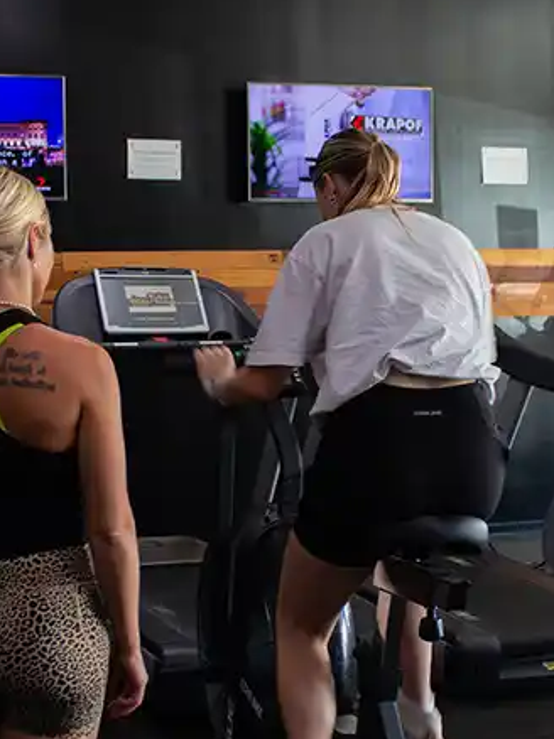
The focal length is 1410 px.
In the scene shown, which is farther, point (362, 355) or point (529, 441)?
point (529, 441)

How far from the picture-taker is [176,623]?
4.67m

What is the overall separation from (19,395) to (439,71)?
525cm

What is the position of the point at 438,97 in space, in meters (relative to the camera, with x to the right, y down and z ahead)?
(0.79, -1.34, 6.94)

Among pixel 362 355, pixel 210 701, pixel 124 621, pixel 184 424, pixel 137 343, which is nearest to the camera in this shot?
pixel 124 621

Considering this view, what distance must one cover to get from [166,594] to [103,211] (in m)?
2.03

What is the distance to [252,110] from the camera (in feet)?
21.5

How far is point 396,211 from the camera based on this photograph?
9.35 feet

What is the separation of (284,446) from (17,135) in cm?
331

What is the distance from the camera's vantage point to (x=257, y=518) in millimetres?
3298

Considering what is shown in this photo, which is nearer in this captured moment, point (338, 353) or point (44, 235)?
point (44, 235)

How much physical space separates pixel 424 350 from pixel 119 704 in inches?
36.1

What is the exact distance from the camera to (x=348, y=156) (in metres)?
2.94

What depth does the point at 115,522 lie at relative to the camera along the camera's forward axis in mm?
2120

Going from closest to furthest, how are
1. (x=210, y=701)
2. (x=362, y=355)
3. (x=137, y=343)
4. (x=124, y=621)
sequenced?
(x=124, y=621)
(x=362, y=355)
(x=210, y=701)
(x=137, y=343)

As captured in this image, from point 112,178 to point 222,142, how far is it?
0.56 m

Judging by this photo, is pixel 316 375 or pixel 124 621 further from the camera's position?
pixel 316 375

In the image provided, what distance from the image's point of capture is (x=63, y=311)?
566 cm

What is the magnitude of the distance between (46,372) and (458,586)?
2.87 ft

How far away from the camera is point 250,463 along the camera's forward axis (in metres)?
6.61

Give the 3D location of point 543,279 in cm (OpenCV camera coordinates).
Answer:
(134, -46, 717)

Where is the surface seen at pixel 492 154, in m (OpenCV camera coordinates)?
(1.07, -1.07, 7.05)

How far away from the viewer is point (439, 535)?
8.71 ft
